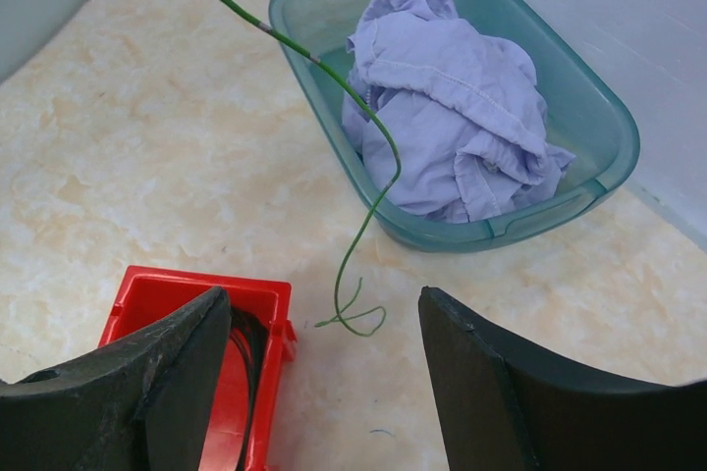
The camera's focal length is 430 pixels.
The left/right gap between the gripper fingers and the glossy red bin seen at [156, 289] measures 5 in left.
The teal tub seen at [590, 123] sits 14 in from the gripper's fingertips.
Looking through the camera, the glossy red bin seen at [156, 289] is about 12 in away.
